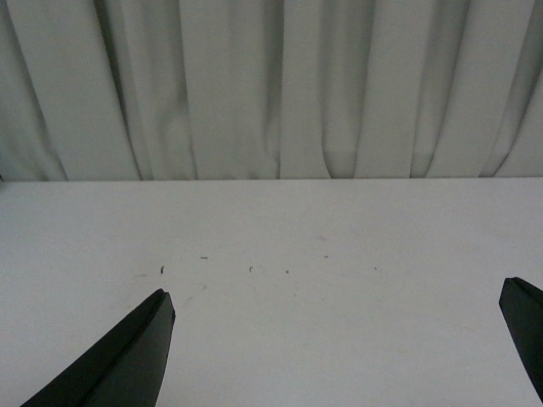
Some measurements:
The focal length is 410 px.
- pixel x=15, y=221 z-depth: 60.4 centimetres
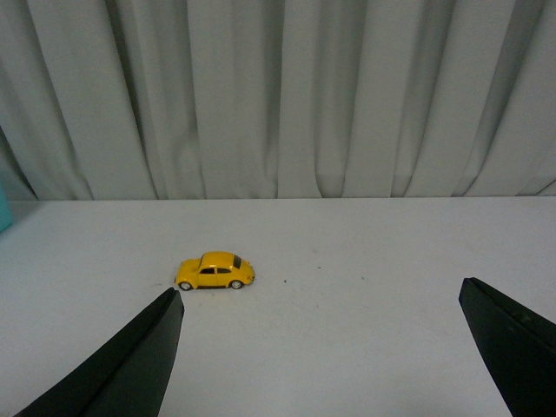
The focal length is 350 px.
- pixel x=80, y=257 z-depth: 53.2 centimetres
